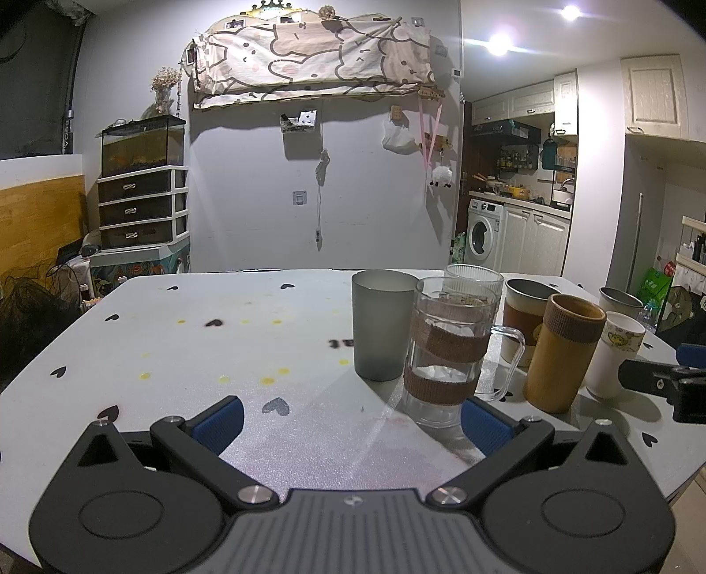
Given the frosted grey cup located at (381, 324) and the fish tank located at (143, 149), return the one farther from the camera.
fish tank
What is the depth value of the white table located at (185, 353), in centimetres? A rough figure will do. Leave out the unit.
40
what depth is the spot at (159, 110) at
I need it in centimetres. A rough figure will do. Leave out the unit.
88
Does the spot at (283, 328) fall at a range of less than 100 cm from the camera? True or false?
true
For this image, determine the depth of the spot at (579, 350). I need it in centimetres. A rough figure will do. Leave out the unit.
27
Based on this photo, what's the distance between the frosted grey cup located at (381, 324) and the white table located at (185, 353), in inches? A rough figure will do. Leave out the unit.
10
